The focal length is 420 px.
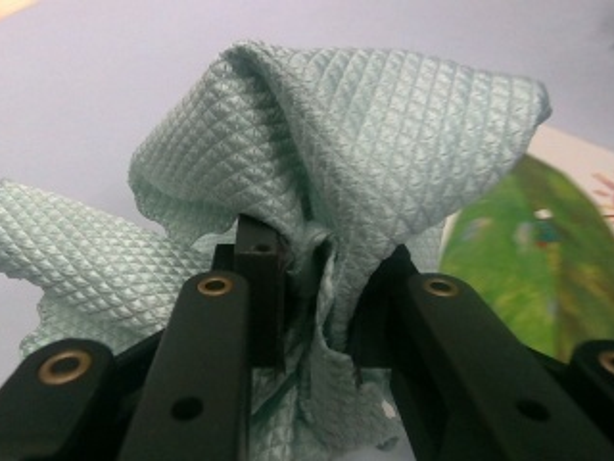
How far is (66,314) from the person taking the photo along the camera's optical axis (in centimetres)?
10.1

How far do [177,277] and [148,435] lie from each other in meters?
0.061

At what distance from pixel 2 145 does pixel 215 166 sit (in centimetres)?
20.5

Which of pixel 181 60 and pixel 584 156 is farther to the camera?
pixel 181 60

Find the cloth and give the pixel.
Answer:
(352, 145)

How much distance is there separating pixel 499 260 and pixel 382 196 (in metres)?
0.136

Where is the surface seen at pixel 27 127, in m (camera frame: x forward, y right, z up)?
(0.229, -0.161, 0.060)

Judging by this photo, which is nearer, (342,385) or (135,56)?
(342,385)

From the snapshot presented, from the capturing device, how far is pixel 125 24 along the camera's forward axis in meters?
0.276

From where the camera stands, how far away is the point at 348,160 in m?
0.077

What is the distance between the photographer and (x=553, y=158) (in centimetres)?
22.2

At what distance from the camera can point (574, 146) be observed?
22.7 centimetres

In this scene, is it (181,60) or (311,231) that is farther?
(181,60)

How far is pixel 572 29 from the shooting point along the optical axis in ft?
0.963

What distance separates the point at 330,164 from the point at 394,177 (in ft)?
0.039

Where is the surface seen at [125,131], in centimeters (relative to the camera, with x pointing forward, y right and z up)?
(23.1, -10.4, 5.7)

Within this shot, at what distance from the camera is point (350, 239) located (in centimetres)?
7.7

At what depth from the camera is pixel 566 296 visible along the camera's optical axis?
0.602ft
